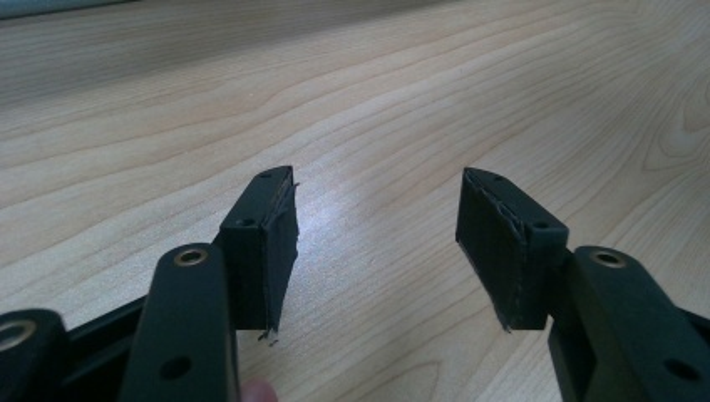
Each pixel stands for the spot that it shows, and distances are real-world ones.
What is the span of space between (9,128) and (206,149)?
63 millimetres

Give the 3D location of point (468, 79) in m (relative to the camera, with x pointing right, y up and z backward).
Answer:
(0.064, 0.069, -0.205)

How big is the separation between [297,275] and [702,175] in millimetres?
258

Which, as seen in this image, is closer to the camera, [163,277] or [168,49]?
[163,277]

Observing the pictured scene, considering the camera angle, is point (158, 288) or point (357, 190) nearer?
point (158, 288)

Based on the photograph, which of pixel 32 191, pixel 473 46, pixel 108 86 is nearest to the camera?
pixel 32 191

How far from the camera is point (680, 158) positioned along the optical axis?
8.88 inches

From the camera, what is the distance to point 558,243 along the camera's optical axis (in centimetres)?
7.4

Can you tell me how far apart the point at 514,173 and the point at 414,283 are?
84 mm

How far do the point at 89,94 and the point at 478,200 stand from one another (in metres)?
0.145

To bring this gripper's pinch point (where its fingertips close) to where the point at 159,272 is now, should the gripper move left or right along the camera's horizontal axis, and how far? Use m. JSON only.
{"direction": "left", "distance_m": 0.042}

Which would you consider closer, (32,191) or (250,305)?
(250,305)

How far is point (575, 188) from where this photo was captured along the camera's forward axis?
18.6 cm

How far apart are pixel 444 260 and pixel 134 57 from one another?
0.152 meters

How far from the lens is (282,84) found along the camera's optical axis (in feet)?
0.542

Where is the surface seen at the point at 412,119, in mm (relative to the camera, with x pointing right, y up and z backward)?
(28, 40, -177)

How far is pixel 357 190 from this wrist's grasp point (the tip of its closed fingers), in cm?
4.2

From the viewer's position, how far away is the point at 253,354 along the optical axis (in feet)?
0.364

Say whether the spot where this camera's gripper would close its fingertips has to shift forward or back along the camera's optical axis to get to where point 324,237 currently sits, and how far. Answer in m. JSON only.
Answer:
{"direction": "forward", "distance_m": 0.028}

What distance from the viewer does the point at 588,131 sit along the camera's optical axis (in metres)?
0.213

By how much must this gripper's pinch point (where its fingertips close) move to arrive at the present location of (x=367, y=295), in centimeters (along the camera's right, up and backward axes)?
(0.0, -3.8, -2.1)

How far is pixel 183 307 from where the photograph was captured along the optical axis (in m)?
0.061

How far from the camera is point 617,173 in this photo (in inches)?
7.94

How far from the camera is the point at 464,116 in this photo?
0.189m

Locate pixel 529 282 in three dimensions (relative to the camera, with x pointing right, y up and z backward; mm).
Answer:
(37, -17, -77)

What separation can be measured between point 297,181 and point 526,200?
86 mm

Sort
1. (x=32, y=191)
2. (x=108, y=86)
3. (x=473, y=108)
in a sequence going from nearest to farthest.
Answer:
1. (x=32, y=191)
2. (x=108, y=86)
3. (x=473, y=108)
